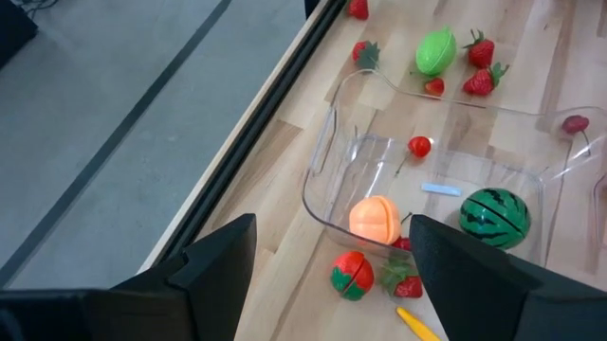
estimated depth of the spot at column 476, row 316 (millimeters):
72
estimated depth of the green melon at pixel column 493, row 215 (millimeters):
289
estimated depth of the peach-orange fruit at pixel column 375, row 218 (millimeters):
309
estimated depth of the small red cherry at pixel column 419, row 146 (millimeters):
368
